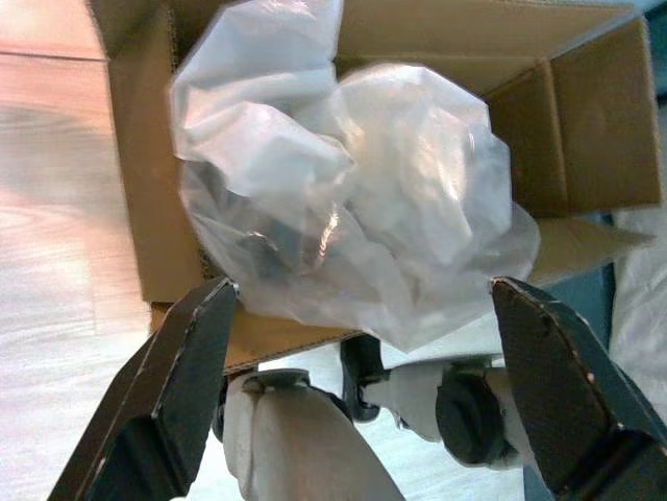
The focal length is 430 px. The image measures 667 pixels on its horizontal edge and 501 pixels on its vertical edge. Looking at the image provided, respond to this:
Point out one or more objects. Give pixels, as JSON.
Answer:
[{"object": "crinkled glossy clear plastic bag", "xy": [344, 199]}]

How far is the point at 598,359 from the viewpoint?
2.98 inches

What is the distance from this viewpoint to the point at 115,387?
0.071 meters

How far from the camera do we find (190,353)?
7.9 centimetres

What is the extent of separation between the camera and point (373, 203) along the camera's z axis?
0.253 metres

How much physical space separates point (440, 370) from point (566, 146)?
0.945ft

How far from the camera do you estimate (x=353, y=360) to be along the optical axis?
619mm

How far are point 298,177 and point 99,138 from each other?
0.478m

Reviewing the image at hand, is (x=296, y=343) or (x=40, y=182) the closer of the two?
(x=296, y=343)

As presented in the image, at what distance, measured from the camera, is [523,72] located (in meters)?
0.478

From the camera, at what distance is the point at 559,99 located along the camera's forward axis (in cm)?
47.2

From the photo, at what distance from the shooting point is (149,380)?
0.071 m

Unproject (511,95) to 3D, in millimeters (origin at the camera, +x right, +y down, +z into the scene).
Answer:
(212, -185, 516)

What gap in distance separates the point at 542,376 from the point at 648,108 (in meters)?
0.434

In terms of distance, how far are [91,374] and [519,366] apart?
0.594 metres

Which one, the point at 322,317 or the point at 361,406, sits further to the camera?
the point at 361,406

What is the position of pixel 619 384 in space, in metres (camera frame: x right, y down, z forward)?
(0.048, 0.023, 0.072)

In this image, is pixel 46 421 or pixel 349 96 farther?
pixel 46 421
